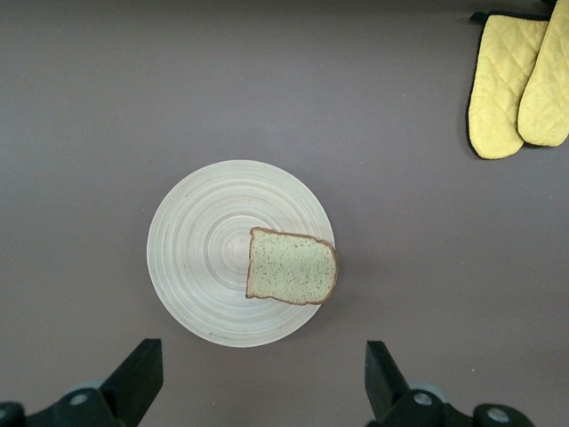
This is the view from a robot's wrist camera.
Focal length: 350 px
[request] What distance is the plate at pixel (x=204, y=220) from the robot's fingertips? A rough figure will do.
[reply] 0.42 meters
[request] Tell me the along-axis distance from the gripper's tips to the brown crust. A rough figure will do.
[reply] 0.39 meters
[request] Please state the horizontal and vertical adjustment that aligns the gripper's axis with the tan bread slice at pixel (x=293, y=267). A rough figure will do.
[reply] 0.02 meters to the right and 0.05 meters down
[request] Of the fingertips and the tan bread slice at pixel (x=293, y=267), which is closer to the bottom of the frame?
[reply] the fingertips
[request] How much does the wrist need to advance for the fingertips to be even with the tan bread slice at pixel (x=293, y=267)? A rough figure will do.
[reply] 0.37 meters
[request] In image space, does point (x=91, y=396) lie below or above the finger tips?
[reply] below
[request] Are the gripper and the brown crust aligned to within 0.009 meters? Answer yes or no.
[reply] no
